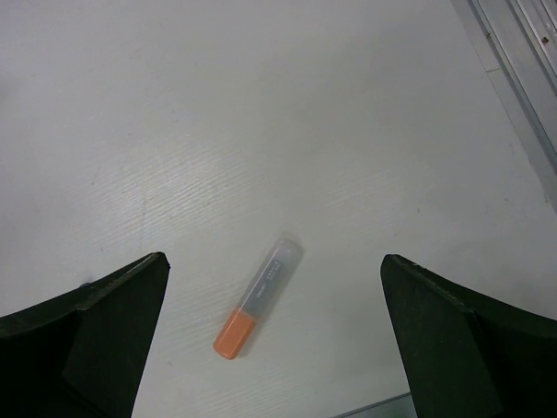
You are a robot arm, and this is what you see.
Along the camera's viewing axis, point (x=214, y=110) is 35.2cm out.
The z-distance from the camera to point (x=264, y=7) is 35.2cm.
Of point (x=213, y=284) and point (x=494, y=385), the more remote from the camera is point (x=213, y=284).
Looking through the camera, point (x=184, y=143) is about 35.4cm away.
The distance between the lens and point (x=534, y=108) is 31.7cm.
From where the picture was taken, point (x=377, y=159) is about 32.6cm away.
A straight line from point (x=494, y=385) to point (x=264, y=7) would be 36.7cm long.
